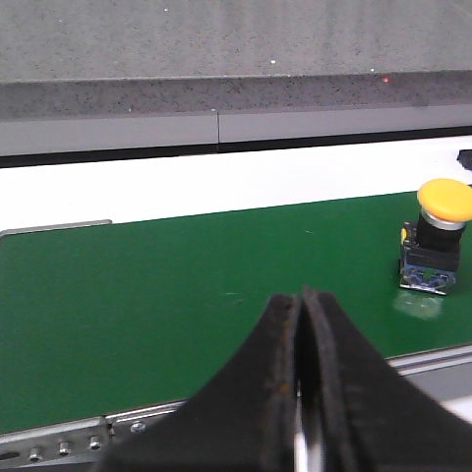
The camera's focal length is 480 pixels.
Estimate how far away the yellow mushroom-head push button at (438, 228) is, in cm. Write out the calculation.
Real size ≈ 7.9 cm
Edge pixels: (416, 289), (456, 180)
Apparent size = √((456 − 416)² + (289 − 180)²) = 116 px
Distance = focal length × real size / apparent size = 480 × 7.9 / 116 = 32.7 cm
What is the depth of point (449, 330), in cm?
31.6
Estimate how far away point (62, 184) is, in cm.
49.7
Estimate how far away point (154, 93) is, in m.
0.496
